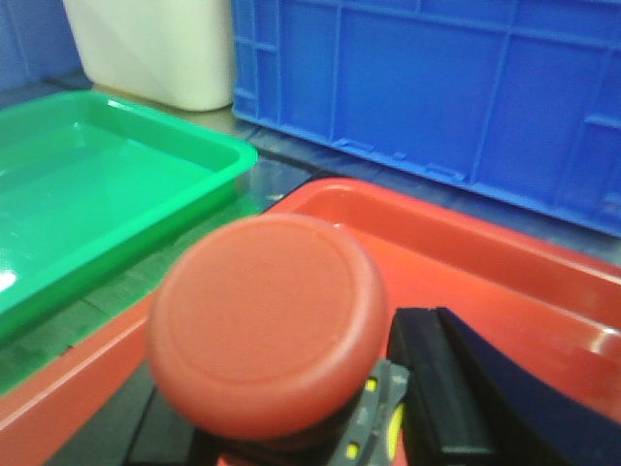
Looking at this photo, what's the depth of the spot at pixel 442,185? I need it in mm. Format: JSON
=> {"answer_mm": 413}
Looking at this photo, what's the depth of the spot at pixel 528,212? I need it in mm. Format: JSON
=> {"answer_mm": 379}
Looking at this photo, what's the depth of the spot at pixel 47,21? I need it in mm. Format: JSON
=> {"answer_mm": 594}
